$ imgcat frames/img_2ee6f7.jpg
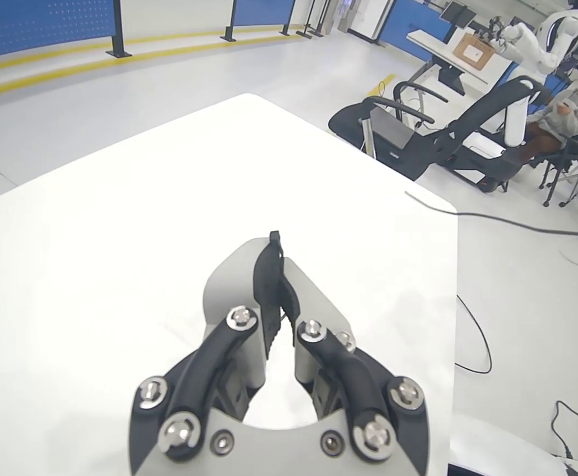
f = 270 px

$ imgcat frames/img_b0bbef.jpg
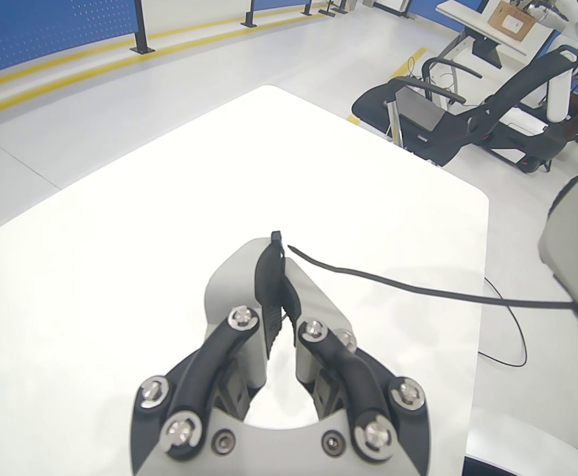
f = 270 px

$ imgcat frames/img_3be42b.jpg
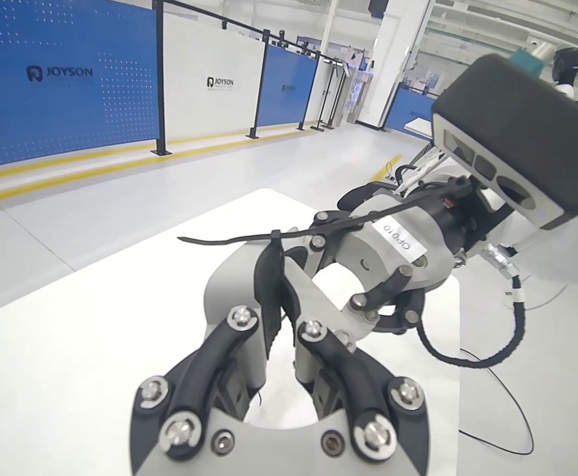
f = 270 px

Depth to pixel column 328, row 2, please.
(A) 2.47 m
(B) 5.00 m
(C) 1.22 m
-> B
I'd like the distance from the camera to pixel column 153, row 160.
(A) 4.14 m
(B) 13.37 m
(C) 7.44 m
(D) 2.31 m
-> D
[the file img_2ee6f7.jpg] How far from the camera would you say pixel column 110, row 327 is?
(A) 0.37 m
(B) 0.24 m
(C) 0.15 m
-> B
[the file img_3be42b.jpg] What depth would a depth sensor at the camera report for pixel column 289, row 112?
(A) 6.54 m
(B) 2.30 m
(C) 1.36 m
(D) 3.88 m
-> D
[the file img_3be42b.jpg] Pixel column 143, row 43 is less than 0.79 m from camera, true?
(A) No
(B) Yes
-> A
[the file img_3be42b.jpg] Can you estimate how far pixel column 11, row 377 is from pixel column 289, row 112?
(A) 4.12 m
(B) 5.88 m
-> A
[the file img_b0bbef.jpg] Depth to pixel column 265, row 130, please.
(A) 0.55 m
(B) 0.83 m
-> A
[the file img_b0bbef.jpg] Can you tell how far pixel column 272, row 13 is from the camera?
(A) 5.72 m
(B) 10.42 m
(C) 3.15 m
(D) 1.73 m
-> C
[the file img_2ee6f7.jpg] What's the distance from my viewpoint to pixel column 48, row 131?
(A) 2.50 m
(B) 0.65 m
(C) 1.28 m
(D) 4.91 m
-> C
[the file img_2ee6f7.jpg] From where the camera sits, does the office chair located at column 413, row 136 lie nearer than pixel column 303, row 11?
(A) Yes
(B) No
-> A
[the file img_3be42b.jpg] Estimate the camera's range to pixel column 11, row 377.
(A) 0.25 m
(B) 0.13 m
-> A
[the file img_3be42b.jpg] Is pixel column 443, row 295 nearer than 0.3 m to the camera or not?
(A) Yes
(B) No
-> B
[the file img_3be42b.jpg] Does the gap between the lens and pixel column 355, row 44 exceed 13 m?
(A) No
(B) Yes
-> A
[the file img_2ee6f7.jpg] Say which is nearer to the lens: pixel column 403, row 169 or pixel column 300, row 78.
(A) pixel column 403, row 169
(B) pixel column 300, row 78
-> A
